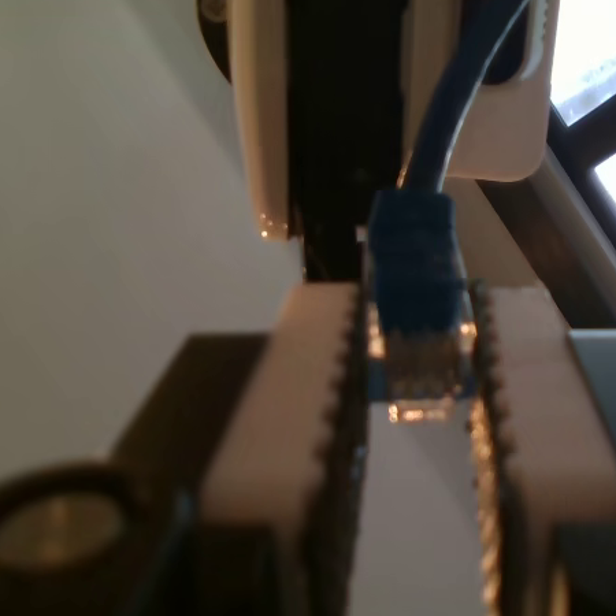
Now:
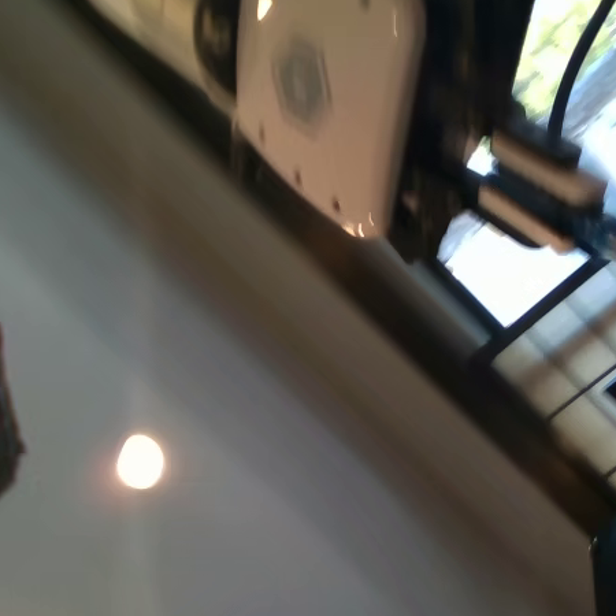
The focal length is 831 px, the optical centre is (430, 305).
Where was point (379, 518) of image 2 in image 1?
hidden
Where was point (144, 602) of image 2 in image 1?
hidden
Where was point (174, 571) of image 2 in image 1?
hidden
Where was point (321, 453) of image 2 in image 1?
hidden
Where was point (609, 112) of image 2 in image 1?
out of view
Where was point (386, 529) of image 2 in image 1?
hidden
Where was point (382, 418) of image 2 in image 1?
hidden
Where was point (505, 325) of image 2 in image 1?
out of view
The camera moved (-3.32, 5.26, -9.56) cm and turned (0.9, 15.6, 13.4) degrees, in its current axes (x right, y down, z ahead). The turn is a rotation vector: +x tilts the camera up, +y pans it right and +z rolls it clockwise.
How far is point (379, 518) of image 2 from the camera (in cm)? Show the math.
Match in image 1: hidden, so can't triangulate
Estimated depth: about 217.8 cm
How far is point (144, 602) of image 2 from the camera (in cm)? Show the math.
Match in image 1: hidden, so can't triangulate
Estimated depth: about 165.3 cm
